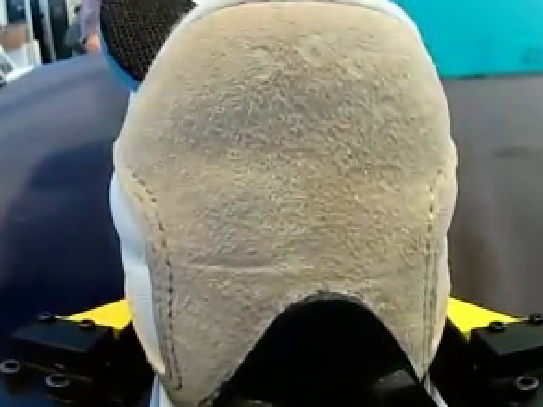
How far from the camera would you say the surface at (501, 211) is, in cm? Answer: 19.3 centimeters
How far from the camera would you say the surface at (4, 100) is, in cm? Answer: 53.8 centimeters
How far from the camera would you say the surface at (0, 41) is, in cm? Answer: 299.0 centimeters
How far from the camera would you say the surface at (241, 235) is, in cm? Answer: 6.5 centimeters
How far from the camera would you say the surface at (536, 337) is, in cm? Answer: 6.7 centimeters
